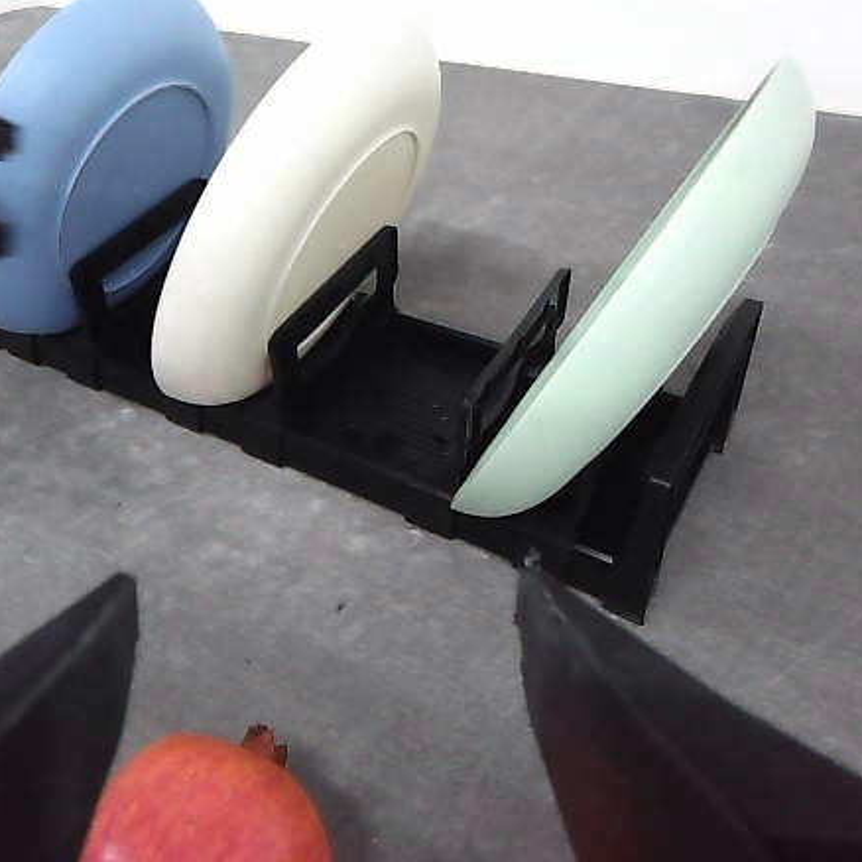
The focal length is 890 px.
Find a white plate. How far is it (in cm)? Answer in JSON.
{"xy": [321, 168], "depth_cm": 33.3}
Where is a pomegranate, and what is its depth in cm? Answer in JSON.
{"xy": [199, 798], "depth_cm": 24.3}
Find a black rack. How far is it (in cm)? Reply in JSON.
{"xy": [422, 390], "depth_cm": 45.4}
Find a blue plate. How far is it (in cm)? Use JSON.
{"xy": [117, 95], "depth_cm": 39.7}
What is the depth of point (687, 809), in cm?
7.7
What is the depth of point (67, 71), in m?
0.375
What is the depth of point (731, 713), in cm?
8.5
